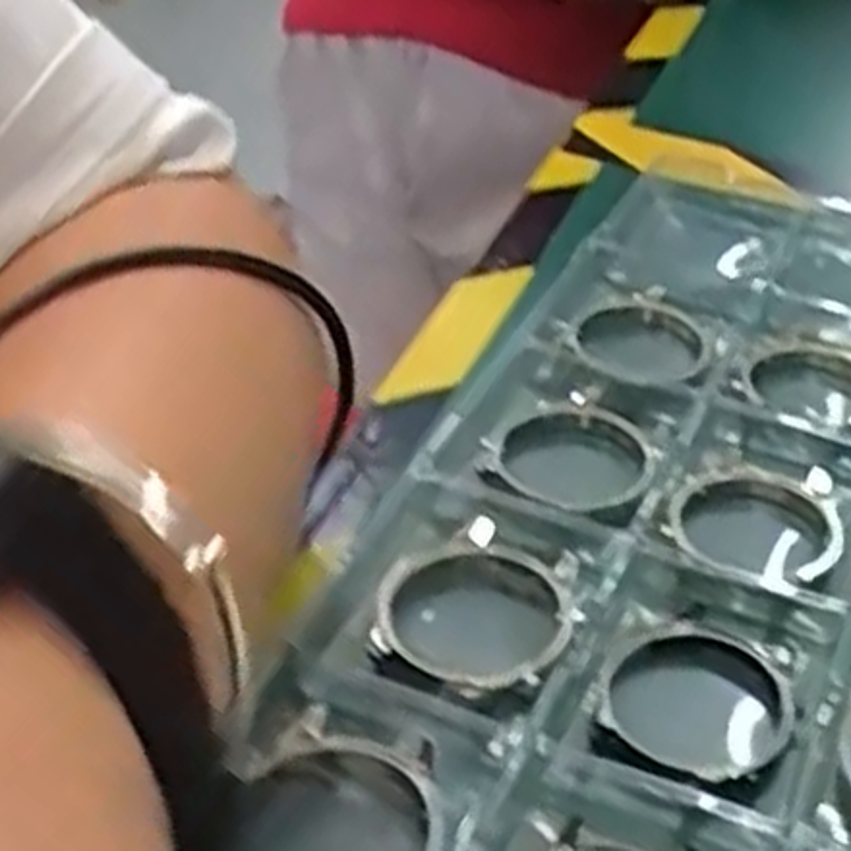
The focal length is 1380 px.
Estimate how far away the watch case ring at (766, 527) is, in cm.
37.8
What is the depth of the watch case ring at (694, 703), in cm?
32.7
